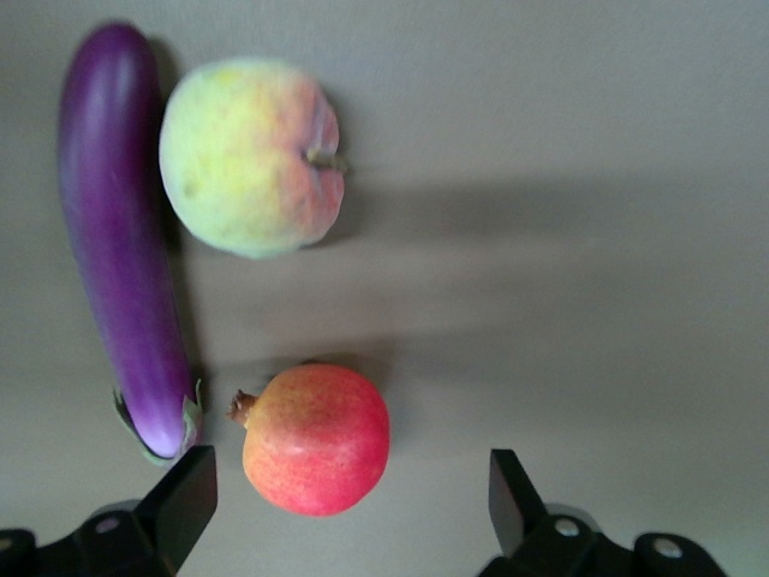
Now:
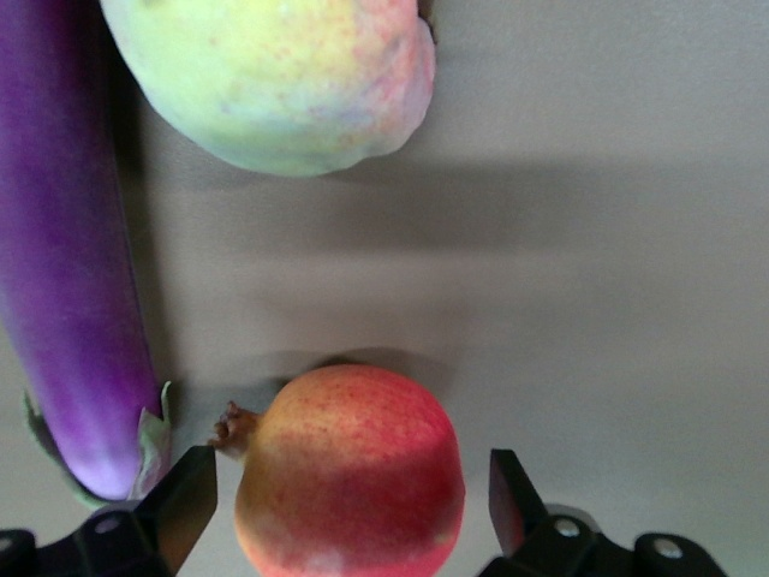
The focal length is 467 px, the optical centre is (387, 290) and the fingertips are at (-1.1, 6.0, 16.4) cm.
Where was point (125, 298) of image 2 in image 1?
[173, 327]
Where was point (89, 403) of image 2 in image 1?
[153, 392]
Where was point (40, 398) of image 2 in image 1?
[123, 390]
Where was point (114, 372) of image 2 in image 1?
[167, 372]
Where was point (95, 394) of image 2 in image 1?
[156, 387]
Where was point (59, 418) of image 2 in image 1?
[135, 403]
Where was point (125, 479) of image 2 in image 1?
[175, 442]
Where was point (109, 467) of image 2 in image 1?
[165, 434]
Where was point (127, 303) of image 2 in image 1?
[174, 330]
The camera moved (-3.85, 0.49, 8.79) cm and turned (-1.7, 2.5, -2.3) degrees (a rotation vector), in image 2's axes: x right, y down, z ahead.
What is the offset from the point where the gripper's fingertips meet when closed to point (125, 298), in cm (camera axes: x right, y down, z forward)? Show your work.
In image 1: (173, 327)
Lens distortion: small
Corrected for the turn = (173, 327) rotated by (1.7, -2.5, 2.3) degrees = (147, 305)
Parallax in x = 147 − 125 = 22 px
Pixels from centre = 147 − 387 = -240 px
Depth = (focal length × move right − pixels from centre × move ahead) / parallax = (467 × (-3.85) − (-240) × 8.79) / 22 = (-1797.95 − (-2109.6)) / 22 = 311.65 / 22 = 14.2 cm
Right of the camera = (x − centre x) × depth / focal length = (125 − 387) × 14.2 / 467 = -8.0 cm
Down from the camera = (y − centre y) × depth / focal length = (298 − 290) × 14.2 / 467 = 0.2 cm
Offset = (right, down, depth) − fingertips = (-8.0, 0.2, 14.2) − (-1.1, 6.0, 16.4) = (-6.9, -5.8, -2.2) cm
Is that point where the fingertips would close? no
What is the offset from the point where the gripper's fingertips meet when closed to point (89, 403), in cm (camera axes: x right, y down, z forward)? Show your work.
In image 1: (153, 392)
Lens distortion: small
Corrected for the turn = (153, 392) rotated by (1.7, -2.5, 2.3) degrees = (125, 370)
Parallax in x = 125 − 89 = 36 px
Pixels from centre = 125 − 387 = -262 px
Depth = (focal length × move right − pixels from centre × move ahead) / parallax = (467 × (-3.85) − (-262) × 8.79) / 36 = (-1797.95 − (-2302.98)) / 36 = 505.03 / 36 = 14.0 cm
Right of the camera = (x − centre x) × depth / focal length = (89 − 387) × 14.0 / 467 = -8.9 cm
Down from the camera = (y − centre y) × depth / focal length = (403 − 290) × 14.0 / 467 = 3.4 cm
Offset = (right, down, depth) − fingertips = (-8.9, 3.4, 14.0) − (-1.1, 6.0, 16.4) = (-7.8, -2.6, -2.4) cm
Is that point where the fingertips would close? no
